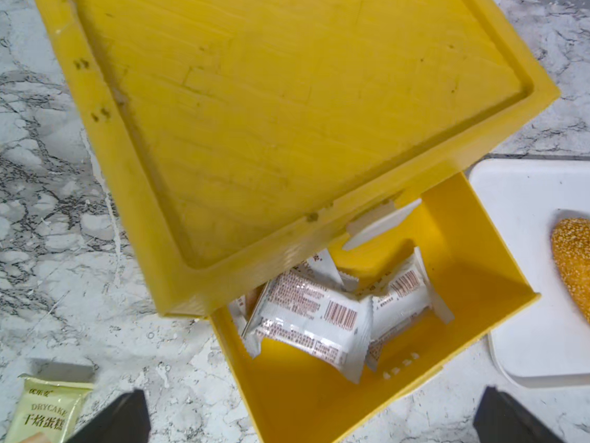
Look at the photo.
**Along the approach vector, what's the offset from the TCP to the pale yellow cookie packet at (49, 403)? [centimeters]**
11.9 cm.

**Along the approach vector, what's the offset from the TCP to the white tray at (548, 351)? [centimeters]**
18.8 cm.

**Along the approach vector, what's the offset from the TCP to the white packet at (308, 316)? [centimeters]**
10.9 cm.

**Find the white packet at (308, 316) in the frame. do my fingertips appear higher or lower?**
Lower.

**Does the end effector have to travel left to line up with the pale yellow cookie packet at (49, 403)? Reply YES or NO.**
YES.

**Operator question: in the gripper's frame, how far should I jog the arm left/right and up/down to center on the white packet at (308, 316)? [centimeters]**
Right by 0.1 cm; down by 7.0 cm.

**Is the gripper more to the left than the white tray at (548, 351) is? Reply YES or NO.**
YES.

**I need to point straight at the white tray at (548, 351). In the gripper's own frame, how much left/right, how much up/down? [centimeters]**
Right by 23.9 cm; down by 18.5 cm.

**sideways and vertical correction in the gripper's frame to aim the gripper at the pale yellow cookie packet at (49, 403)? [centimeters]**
Left by 20.2 cm; down by 16.3 cm.

